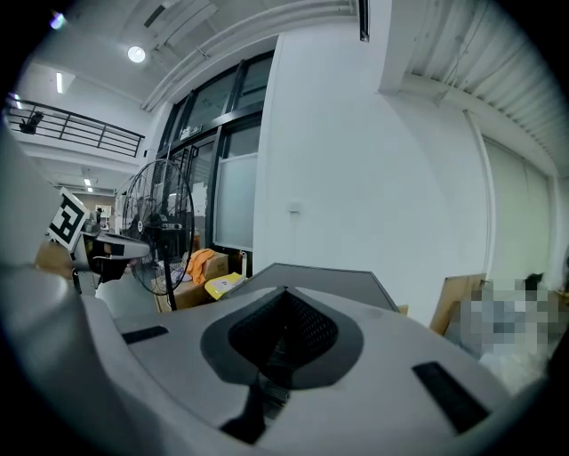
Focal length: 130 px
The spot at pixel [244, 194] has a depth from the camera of 164.0 centimetres.
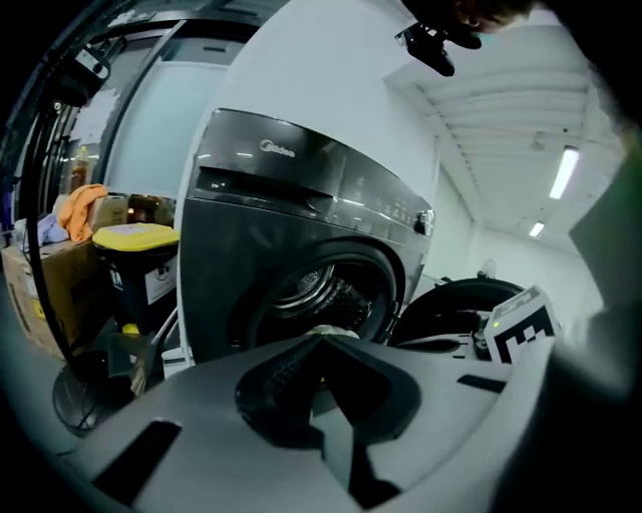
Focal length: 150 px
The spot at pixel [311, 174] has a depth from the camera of 19.4 centimetres.
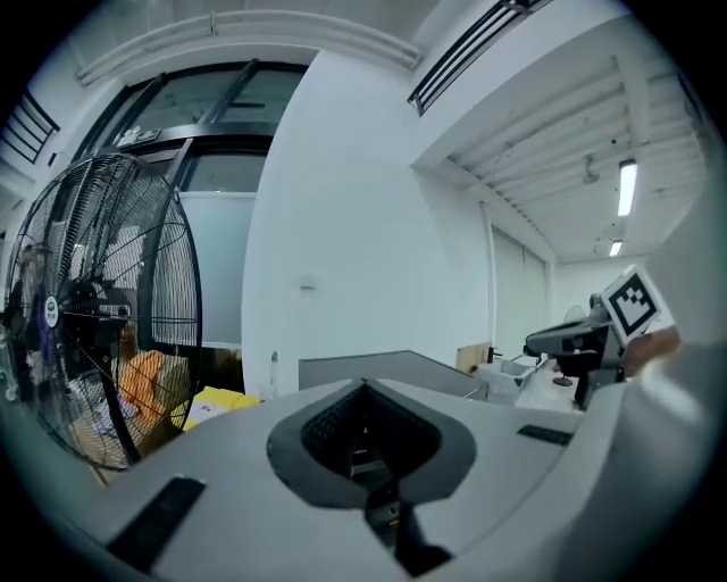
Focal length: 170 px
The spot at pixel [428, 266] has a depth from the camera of 132.7 centimetres.
